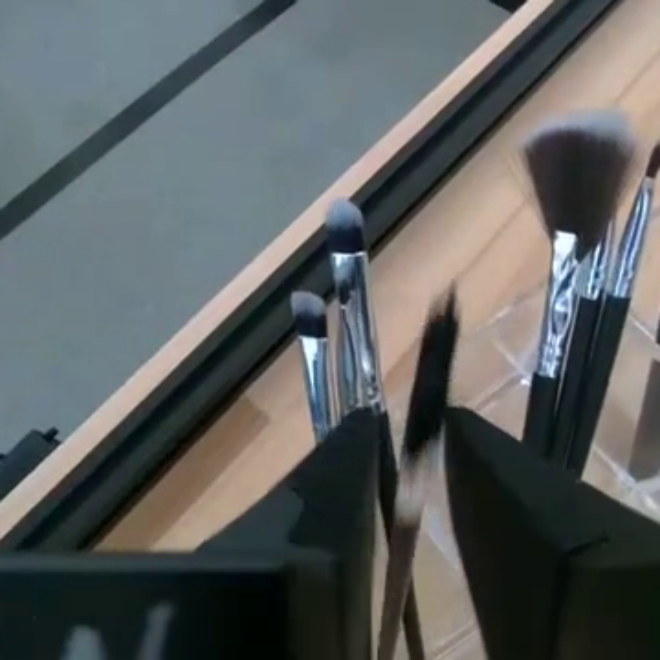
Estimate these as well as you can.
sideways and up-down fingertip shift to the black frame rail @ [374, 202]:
left by 0 centimetres; up by 2 centimetres
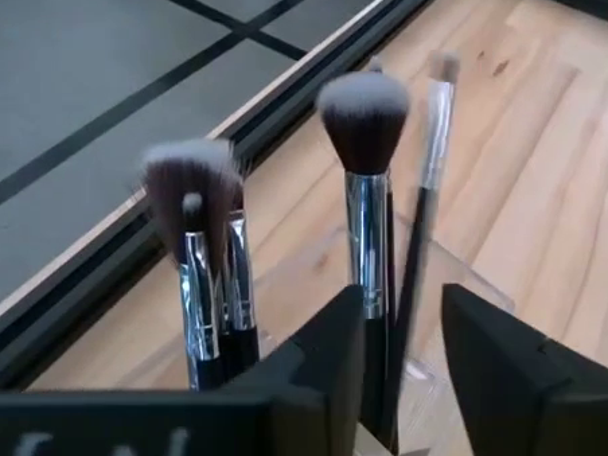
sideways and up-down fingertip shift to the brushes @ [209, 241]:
left by 5 centimetres; up by 2 centimetres
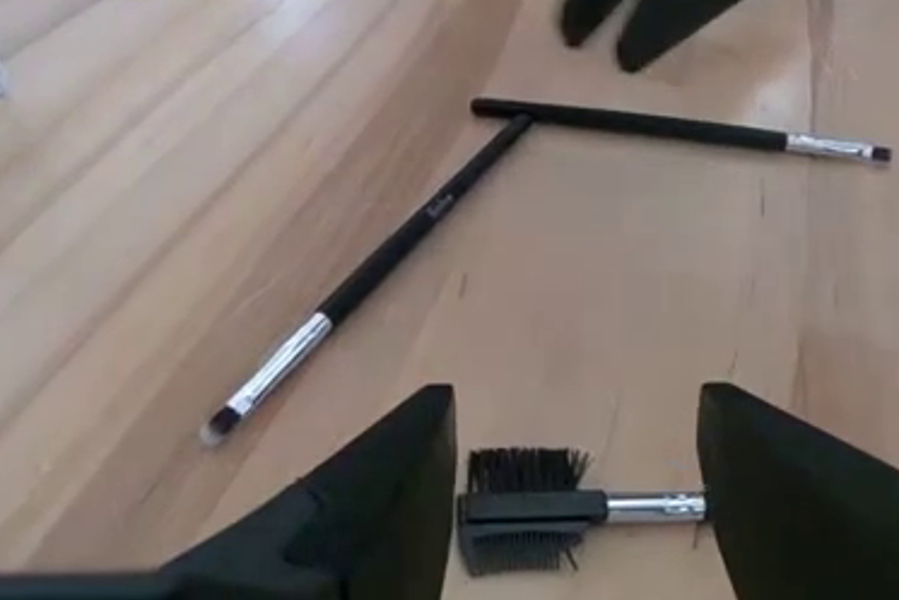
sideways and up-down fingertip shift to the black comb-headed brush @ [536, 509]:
left by 1 centimetre; down by 4 centimetres
